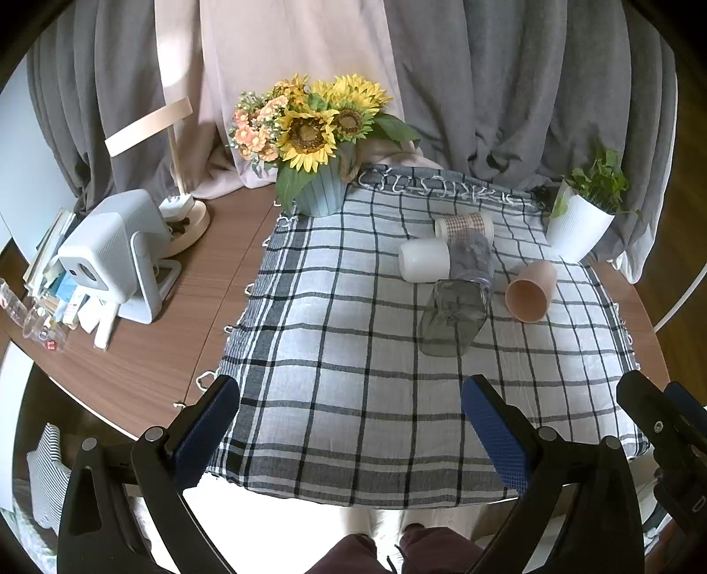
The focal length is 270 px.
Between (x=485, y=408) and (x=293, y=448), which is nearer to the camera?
(x=485, y=408)

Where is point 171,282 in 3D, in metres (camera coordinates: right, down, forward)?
(-0.322, -0.030, 0.413)

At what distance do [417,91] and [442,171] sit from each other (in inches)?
7.90

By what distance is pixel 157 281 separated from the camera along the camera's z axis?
41.4 centimetres

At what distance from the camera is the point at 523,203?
1.783ft

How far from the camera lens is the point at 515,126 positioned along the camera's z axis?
1.302 ft

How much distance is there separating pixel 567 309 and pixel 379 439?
1.300 ft

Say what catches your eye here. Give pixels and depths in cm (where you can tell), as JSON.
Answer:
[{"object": "white cup", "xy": [424, 260], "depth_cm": 36.9}, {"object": "pink cup", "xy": [530, 287]}, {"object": "checked cloth", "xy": [354, 353], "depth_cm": 33.8}, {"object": "checker-banded cup", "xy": [464, 225], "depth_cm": 41.9}, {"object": "grey square glass", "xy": [453, 316]}, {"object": "green plant", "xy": [579, 225]}]

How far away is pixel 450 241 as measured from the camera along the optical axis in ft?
1.396

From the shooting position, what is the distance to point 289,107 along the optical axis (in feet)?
0.971

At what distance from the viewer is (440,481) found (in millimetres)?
236

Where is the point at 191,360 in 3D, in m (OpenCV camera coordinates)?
(-0.225, 0.087, 0.332)

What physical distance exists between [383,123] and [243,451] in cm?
55.5

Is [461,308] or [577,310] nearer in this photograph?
[461,308]

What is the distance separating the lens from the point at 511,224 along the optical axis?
517 mm

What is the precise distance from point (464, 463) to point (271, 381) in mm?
250

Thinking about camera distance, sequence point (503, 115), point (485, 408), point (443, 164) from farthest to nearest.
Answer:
point (443, 164) → point (503, 115) → point (485, 408)

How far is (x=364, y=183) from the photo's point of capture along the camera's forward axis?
0.578 meters
